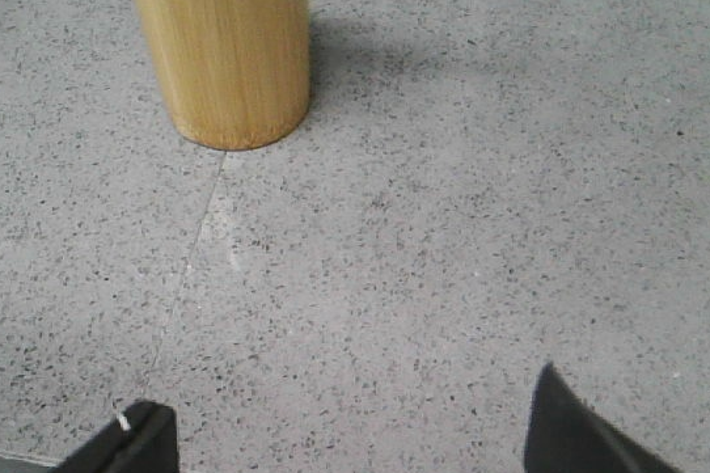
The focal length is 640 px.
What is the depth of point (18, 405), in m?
0.269
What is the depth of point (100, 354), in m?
0.280
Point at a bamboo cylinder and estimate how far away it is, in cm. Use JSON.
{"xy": [225, 28], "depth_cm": 27.8}
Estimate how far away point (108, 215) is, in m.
0.320
